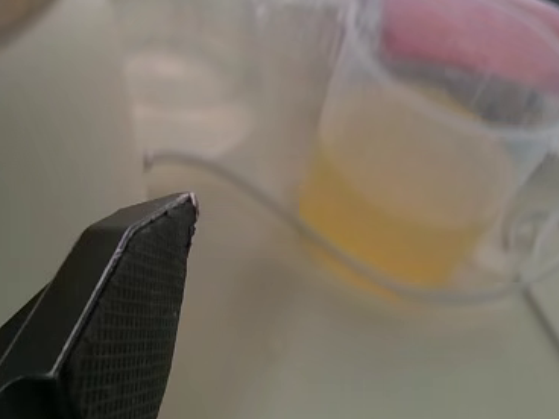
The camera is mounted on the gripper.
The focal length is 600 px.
Query: Along the viewing direction, how far away is the spot at (303, 204)?
A: 50.0 in
B: 10.5 in
C: 22.9 in
Result: B
Query: The spot at (67, 416) is how far from the camera?
A: 1.3 in
B: 2.4 in
C: 0.6 in
Result: B
Query: Please tell me the depth of the spot at (163, 322) as seen from the camera.
A: 3.4 in
B: 5.5 in
Result: A
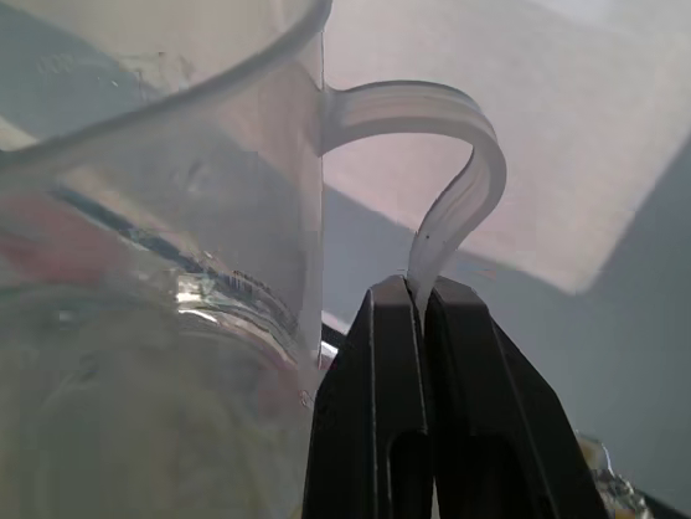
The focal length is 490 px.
Query: Along the viewing direction, how far away is the spot at (424, 325)?
A: 5.9 in
B: 1.7 in
C: 3.2 in
Result: C
Query: The spot at (441, 258) is how far from the camera?
A: 3.3 in
B: 5.8 in
C: 1.9 in
Result: A
Query: Please tell me the depth of the spot at (508, 355) as seen from the camera.
A: 5.1 in
B: 2.9 in
Result: B
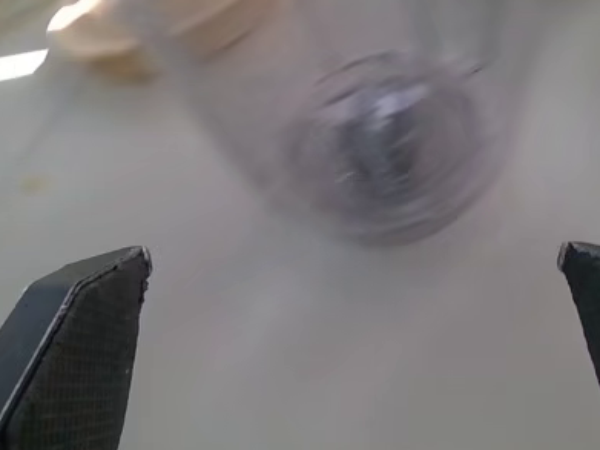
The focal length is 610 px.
Query: Along the viewing direction, how far away is the spot at (97, 54)?
A: 4.3 in
B: 12.9 in
C: 6.2 in
D: 8.9 in
Result: B
Query: The spot at (43, 151) is how far from the camera?
A: 12.5 in
B: 23.8 in
C: 45.1 in
Result: A
Query: Please tell me the depth of the spot at (111, 344) as seen from the camera.
A: 1.6 in
B: 3.2 in
C: 0.8 in
Result: B
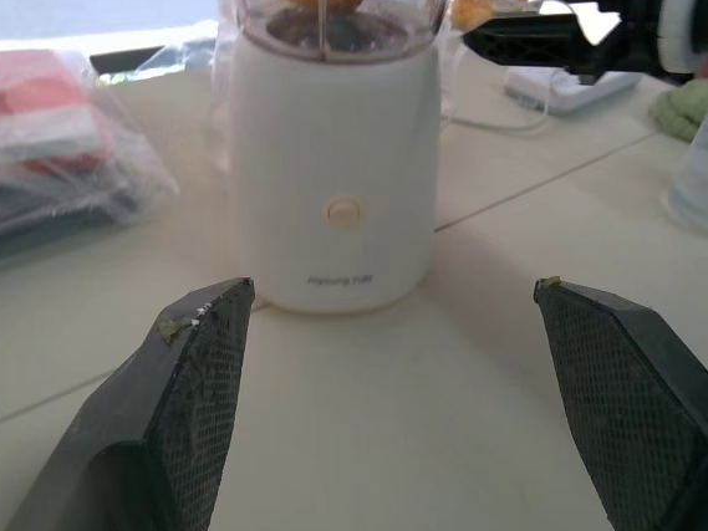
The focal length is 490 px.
Query: Along the viewing direction, how far away is the spot at (424, 219)?
A: 11.1 in
B: 16.0 in
Result: A
Query: The spot at (274, 69) is how far from the camera?
A: 16.9 in
B: 8.7 in
Result: B
Query: Please tell me the depth of the spot at (419, 32) as seen from the camera.
A: 9.2 in
B: 5.3 in
C: 3.1 in
Result: A
